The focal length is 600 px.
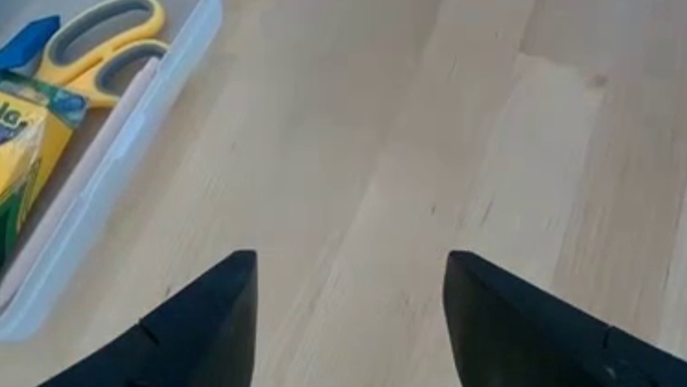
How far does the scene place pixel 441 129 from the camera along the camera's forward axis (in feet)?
1.030

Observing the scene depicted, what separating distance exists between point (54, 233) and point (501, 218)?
0.207 m

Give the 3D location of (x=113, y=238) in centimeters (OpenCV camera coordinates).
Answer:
(-11.5, 2.3, 29.0)

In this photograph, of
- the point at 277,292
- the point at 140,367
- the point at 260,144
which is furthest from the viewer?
the point at 260,144

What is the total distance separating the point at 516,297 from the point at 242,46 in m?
0.278

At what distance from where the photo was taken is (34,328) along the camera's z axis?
26.3 centimetres

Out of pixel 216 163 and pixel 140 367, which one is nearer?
pixel 140 367

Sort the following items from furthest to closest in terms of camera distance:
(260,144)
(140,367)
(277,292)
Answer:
(260,144), (277,292), (140,367)

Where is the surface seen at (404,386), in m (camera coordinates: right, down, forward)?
(0.026, 0.084, 0.264)

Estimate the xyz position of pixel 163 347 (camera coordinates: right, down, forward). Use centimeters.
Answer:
(-2.1, 1.8, 6.9)

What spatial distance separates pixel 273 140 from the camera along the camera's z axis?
1.023 ft

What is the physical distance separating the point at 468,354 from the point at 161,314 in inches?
1.91

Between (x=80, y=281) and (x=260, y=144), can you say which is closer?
(x=80, y=281)

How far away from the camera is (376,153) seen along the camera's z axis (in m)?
0.309

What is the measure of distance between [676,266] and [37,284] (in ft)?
0.942

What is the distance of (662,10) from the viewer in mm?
345

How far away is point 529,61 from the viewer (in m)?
0.331

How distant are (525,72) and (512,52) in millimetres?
14

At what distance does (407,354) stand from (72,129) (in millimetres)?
202

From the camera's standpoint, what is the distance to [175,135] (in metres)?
0.313

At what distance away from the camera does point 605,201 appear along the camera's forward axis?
0.299 metres

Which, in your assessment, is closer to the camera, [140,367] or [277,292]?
[140,367]

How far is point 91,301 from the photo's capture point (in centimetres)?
27.7
